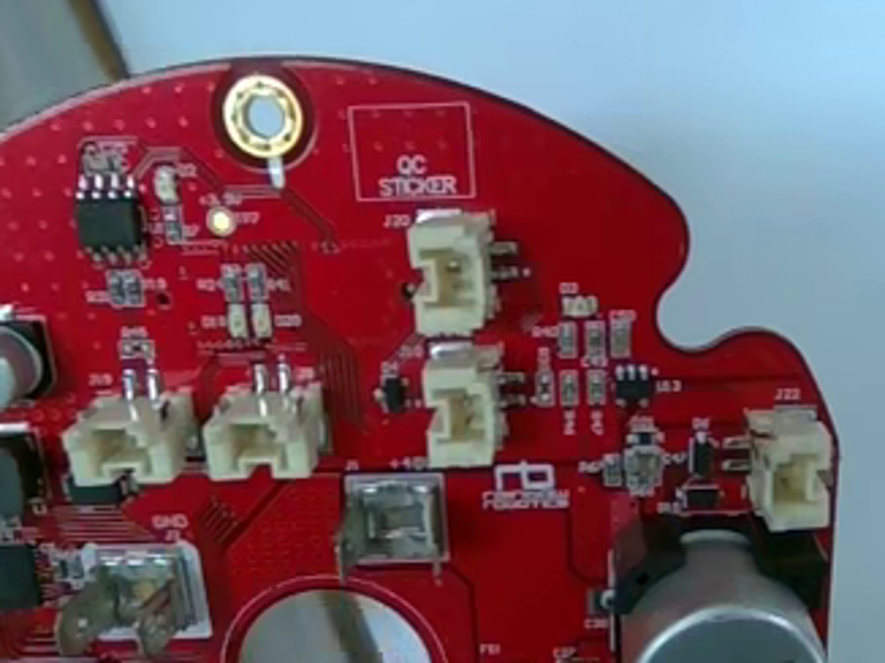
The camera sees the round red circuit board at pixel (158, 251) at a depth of 97 millimeters.
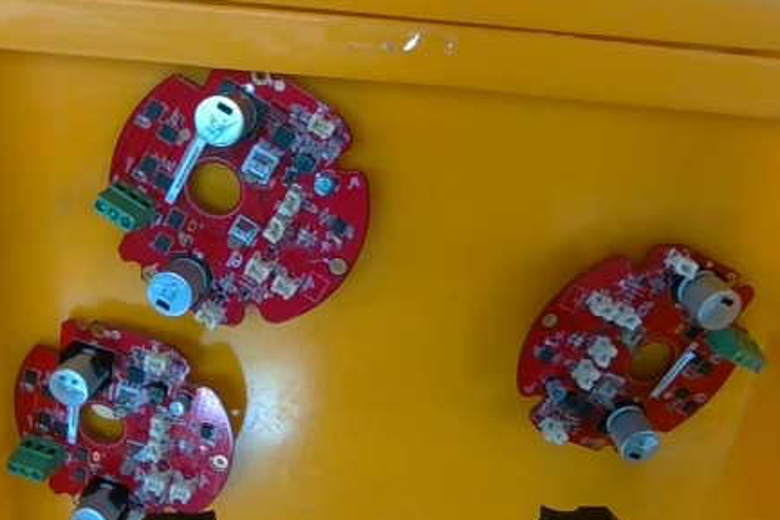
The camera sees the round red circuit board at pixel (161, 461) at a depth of 278 millimeters.
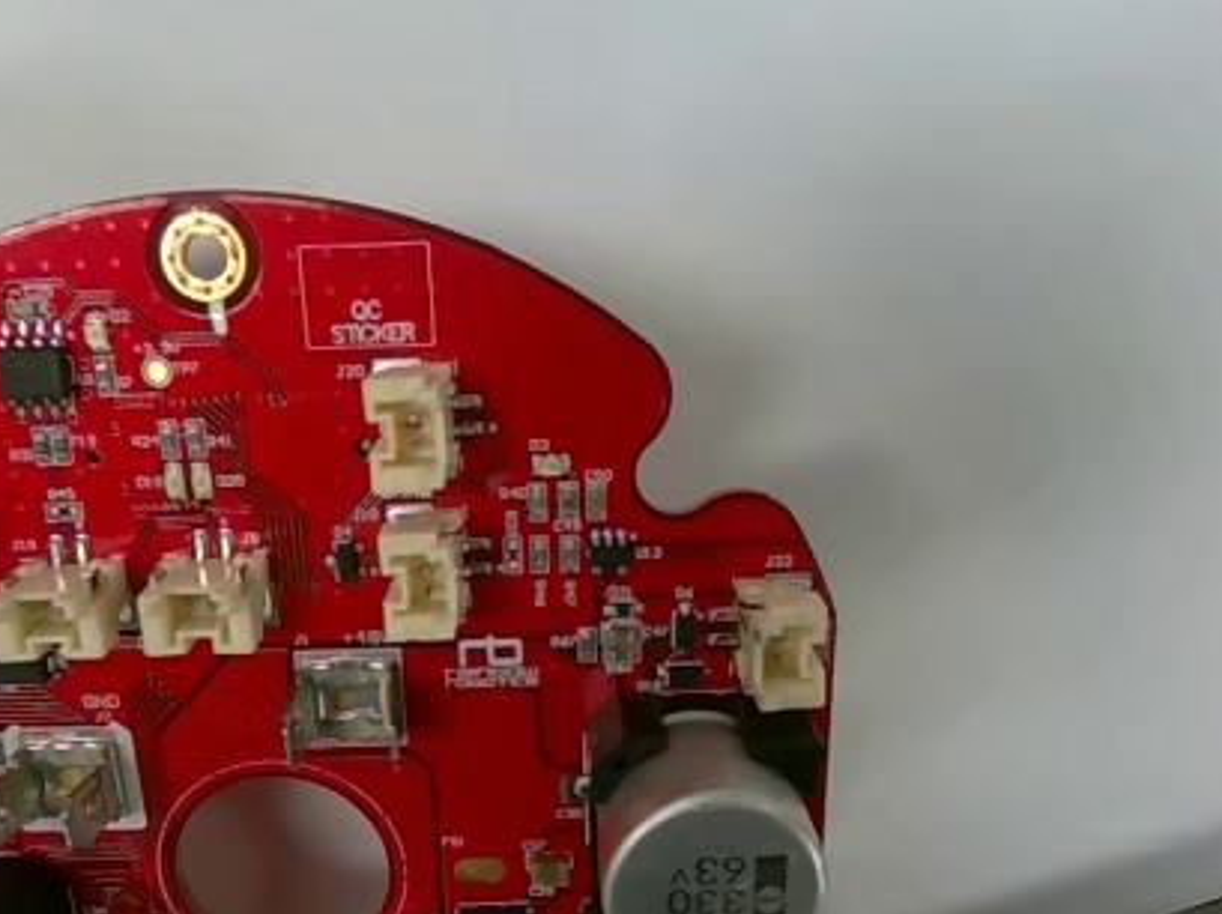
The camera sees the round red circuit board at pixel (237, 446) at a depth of 96 millimeters.
